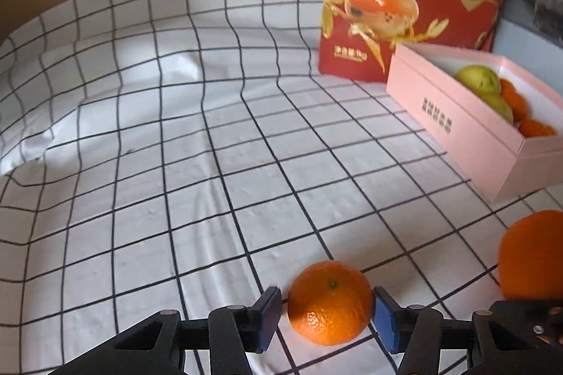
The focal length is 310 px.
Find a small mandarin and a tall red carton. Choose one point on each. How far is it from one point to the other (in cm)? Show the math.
Small mandarin: pixel (330, 302), depth ≈ 12.0 cm
Tall red carton: pixel (405, 10), depth ≈ 28.5 cm
Difference in the image plane ≈ 28.8 cm
Depth difference = 28.5 − 12.0 = 16.5 cm
Straight-line distance = √(difference in the image plane² + depth difference²) = √(28.8² + 16.5²) = 33.2 cm
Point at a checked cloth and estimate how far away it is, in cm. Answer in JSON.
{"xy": [159, 154], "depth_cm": 24.9}
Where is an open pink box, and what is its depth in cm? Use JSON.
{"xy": [479, 142], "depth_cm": 22.8}
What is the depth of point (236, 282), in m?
0.174
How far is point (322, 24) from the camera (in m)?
0.321
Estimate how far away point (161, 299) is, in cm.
16.2
